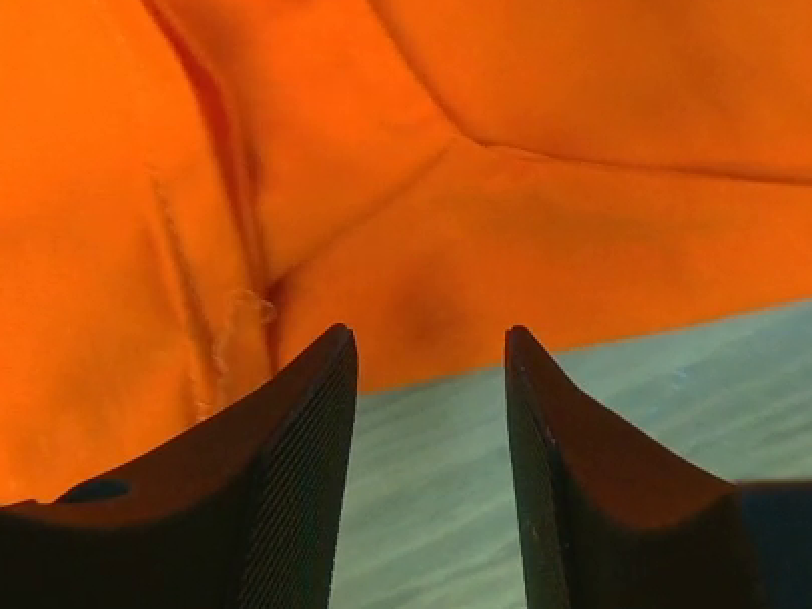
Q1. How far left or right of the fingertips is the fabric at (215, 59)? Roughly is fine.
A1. It comes to 0.04 m to the left.

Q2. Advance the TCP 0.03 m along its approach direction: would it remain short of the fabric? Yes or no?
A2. yes

